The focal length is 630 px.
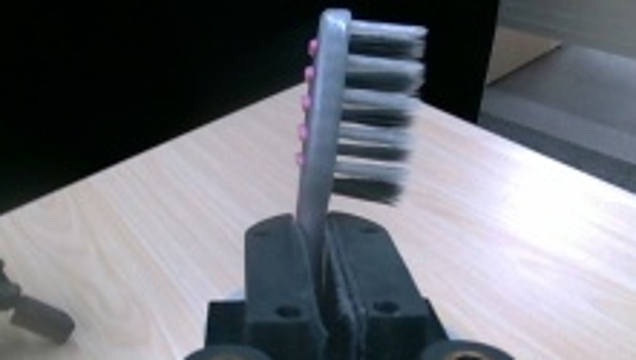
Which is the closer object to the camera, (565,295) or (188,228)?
(565,295)

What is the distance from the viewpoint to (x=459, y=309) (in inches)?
15.82

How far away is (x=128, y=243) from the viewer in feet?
1.638

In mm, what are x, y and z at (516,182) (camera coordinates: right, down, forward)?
(154, 3, 509)

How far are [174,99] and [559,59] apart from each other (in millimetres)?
1401

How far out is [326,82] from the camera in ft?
0.321

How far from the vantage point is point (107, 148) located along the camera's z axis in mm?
1300

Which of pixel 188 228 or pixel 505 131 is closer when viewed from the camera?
pixel 188 228

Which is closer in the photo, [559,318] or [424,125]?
[559,318]

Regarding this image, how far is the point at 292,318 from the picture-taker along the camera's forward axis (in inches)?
3.09

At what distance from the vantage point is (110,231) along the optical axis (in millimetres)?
515

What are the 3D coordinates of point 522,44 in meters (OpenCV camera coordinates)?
(0.660, -0.438, 2.164)

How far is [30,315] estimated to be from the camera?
392 mm

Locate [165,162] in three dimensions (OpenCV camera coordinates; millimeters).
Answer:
(-150, -17, 602)

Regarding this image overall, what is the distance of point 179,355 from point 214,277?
7.3 cm

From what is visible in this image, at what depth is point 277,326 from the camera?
7.5 cm

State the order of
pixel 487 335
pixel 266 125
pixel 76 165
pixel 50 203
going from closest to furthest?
1. pixel 487 335
2. pixel 50 203
3. pixel 266 125
4. pixel 76 165

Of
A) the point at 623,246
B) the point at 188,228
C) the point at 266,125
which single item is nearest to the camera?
the point at 623,246

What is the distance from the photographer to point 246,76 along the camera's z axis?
56.32 inches

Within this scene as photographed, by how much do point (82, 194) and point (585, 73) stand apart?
6.119 ft

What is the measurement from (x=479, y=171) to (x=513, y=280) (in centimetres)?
13.1

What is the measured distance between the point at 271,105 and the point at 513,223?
302 mm

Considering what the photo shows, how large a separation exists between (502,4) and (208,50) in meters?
0.883
